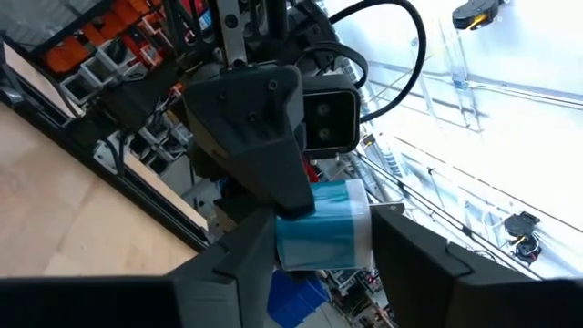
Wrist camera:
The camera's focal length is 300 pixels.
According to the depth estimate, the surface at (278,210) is 11cm from the camera.
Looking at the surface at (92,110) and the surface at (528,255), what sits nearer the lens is the surface at (92,110).
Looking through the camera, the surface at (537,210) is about 383cm away.
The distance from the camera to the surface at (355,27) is 454cm.
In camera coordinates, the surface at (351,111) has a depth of 23cm.
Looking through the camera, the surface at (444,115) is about 420cm away.
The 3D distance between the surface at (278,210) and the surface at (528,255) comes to 537cm.
